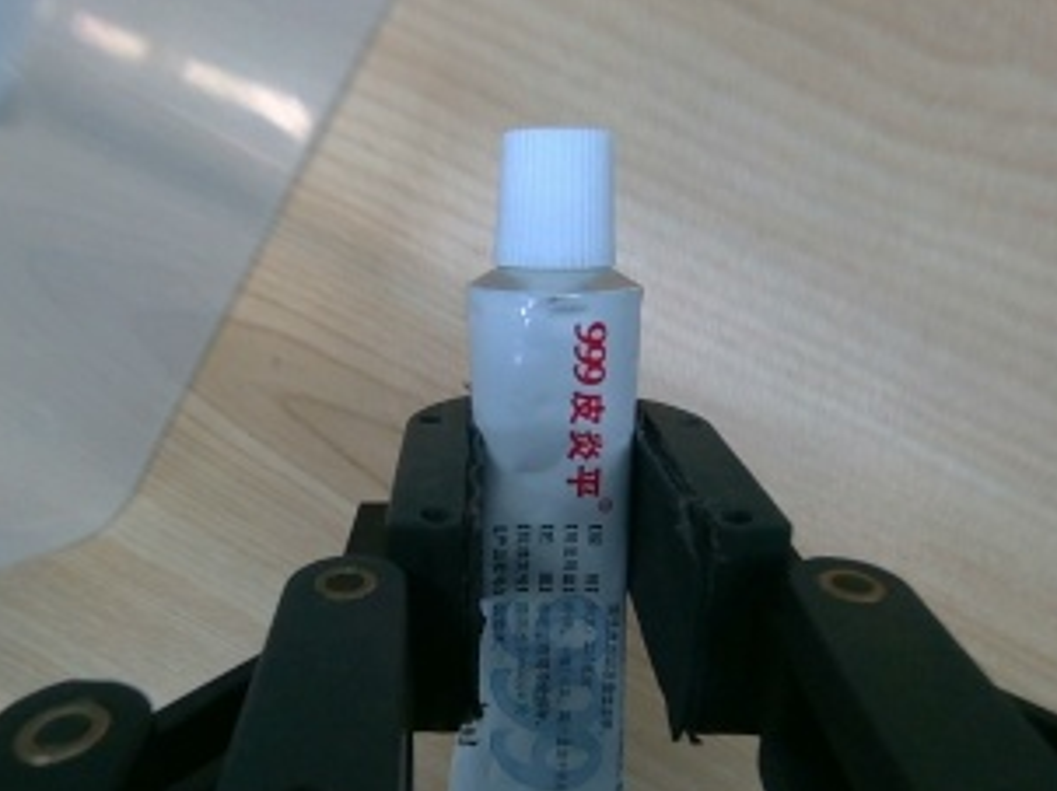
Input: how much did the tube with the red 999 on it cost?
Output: i can't tell the price of the tube from a photo.
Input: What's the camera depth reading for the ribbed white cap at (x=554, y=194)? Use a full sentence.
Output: The depth of the ribbed white cap at (x=554, y=194) is 9.0 centimetres.
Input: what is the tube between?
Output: the tube is between the two black gripper jaws.
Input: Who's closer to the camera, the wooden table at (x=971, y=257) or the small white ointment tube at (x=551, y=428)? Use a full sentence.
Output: Between the wooden table at (x=971, y=257) and the small white ointment tube at (x=551, y=428), the one closer to the camera is the small white ointment tube.
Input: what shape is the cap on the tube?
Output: roughly a cylinder
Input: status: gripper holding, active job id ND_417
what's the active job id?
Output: the active job id is ND_417.
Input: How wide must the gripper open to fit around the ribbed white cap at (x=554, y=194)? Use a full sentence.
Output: The width across the ribbed white cap at (x=554, y=194) works out to 1.4 centimetres.
